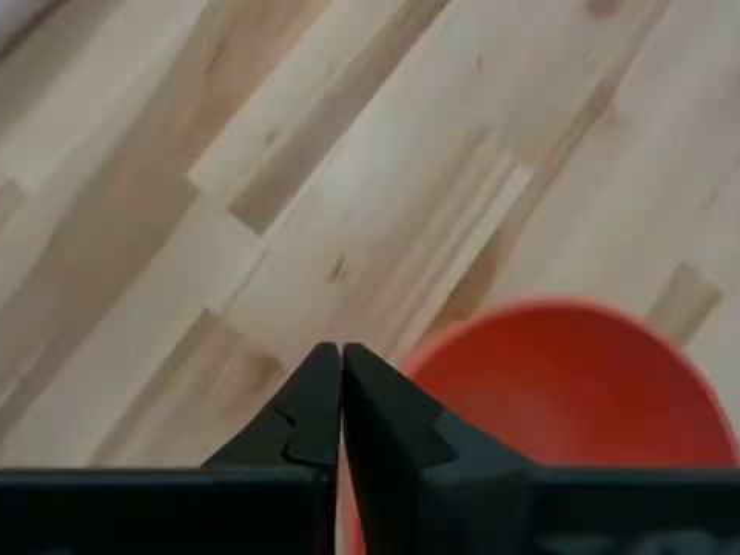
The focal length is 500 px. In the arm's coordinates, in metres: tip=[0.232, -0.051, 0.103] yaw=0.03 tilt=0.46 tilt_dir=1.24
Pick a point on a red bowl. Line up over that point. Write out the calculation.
Red bowl: pixel (554, 370)
Going straight down, the gripper lands at: (280, 345)
Gap right in the picture ≈ 0.137 m
Gap up in the picture ≈ -0.014 m
Picture right, in the arm's axes = (cos(yaw), sin(yaw)) = (cos(0.03), sin(0.03)) = (1.000, 0.030)
Picture up, in the arm's axes = (-sin(yaw), cos(yaw)) = (-0.030, 1.000)
Move = gap right × picture right + gap up × picture up = 0.137 × (1.000, 0.030) + (-0.014) × (-0.030, 1.000) = (0.137, -0.010) m
Target = tip + move = (0.232, -0.051) + (0.137, -0.010) = (0.369, -0.061) m
Distance to move = √(0.137² + (-0.010)²) = 0.137 m
Lined up already (within 0.02 m)? 0.137 ≥ 0.02, so no
